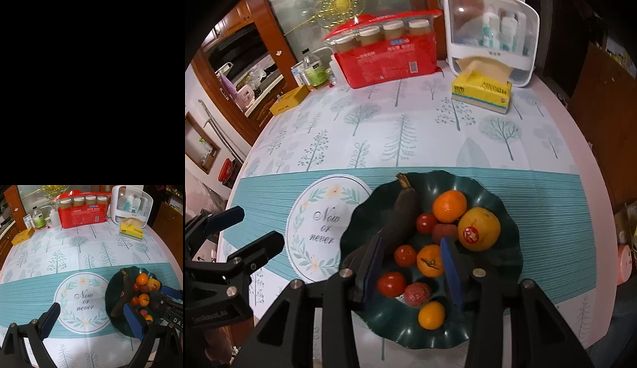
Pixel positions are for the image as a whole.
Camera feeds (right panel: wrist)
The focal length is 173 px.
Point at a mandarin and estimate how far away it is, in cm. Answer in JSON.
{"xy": [430, 260], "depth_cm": 17.7}
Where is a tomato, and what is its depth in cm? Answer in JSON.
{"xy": [405, 255], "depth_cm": 19.2}
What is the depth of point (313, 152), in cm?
34.6
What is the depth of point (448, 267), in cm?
9.5
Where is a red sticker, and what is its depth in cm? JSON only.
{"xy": [470, 235], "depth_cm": 17.4}
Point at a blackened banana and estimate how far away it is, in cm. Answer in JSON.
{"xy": [403, 215], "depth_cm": 21.3}
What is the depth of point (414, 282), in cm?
19.9
